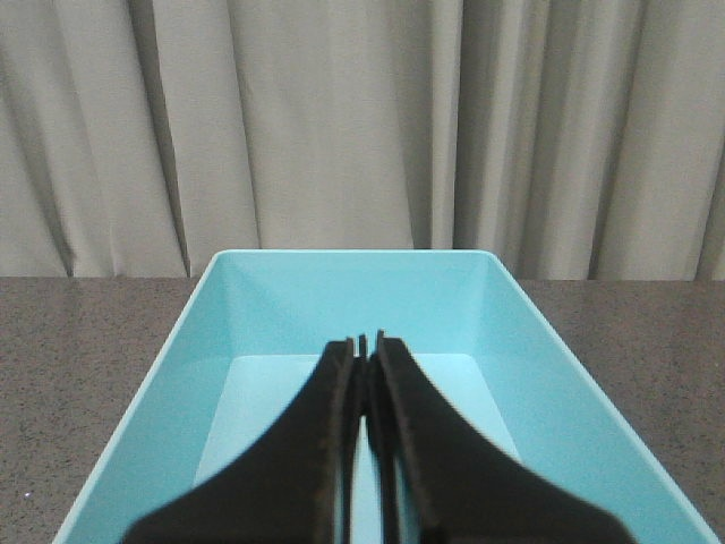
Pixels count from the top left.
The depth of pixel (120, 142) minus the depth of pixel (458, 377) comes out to 13.1 cm.
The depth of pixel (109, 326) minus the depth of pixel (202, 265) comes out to -11.3 cm.
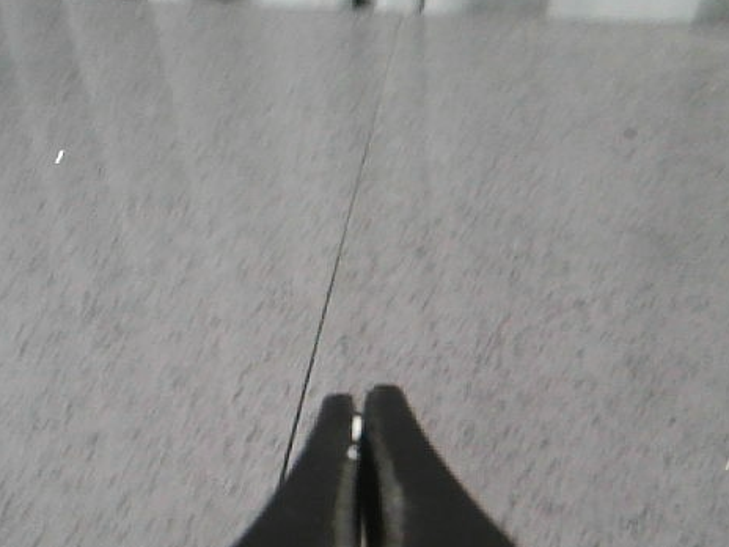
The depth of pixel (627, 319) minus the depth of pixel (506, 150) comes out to -12.0 cm.
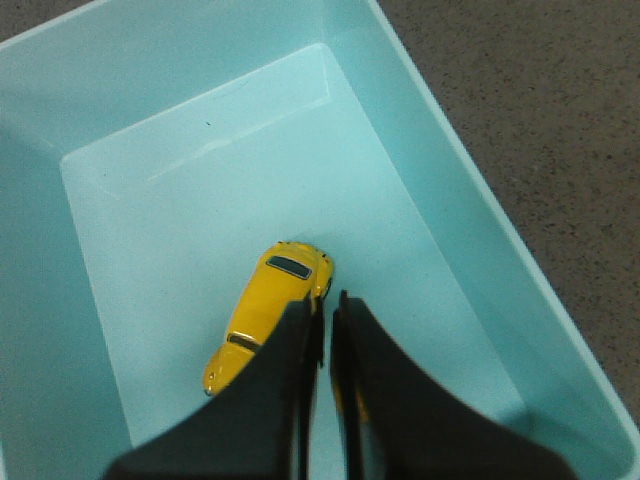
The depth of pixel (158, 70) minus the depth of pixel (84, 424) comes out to 7.0 cm.
